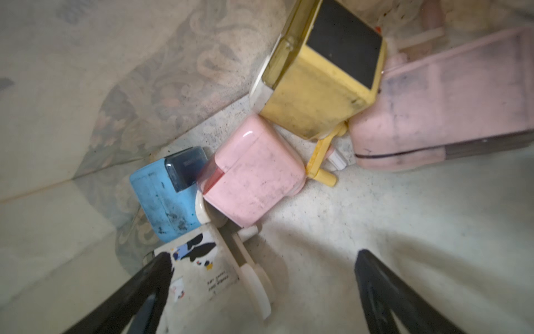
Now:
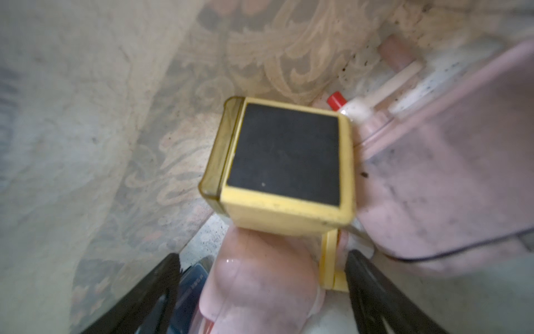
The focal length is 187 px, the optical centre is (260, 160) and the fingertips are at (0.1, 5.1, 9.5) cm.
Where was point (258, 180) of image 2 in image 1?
[327, 51]
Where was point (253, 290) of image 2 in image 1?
[263, 157]
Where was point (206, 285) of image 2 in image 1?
[224, 146]
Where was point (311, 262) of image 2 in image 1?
[301, 161]
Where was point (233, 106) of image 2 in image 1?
out of view
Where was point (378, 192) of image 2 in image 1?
[382, 105]
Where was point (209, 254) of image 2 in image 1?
[207, 145]
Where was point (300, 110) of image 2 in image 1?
[360, 20]
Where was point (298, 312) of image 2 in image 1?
[288, 183]
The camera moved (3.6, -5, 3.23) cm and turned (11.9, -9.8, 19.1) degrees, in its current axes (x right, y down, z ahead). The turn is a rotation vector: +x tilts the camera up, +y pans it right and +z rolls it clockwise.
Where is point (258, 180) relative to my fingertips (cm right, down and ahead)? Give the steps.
Match in image 1: (327, 51)
Lens distortion: small, but non-square pixels can throw off triangulation
Estimated depth ≈ 6.7 cm
Right of the camera = (x - centre x) × depth / focal length = (258 - 260) × 6.7 / 187 = -0.1 cm
Down from the camera = (y - centre y) × depth / focal length = (180 - 160) × 6.7 / 187 = 0.7 cm
From the fingertips = (right, down, depth) - fingertips = (-0.1, 0.7, 6.7) - (0.1, 5.1, 9.5) = (-0.2, -4.4, -2.8) cm
Between the fingers? no
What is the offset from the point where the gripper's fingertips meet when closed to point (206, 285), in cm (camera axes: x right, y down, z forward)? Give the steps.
Match in image 1: (224, 146)
Lens distortion: small, but non-square pixels can throw off triangulation
Estimated depth ≈ 12.1 cm
Right of the camera ≈ -3.5 cm
Down from the camera ≈ 7.6 cm
From the fingertips = (right, down, depth) - fingertips = (-3.5, 7.6, 12.1) - (0.1, 5.1, 9.5) = (-3.6, 2.5, 2.6) cm
Between the fingers? no
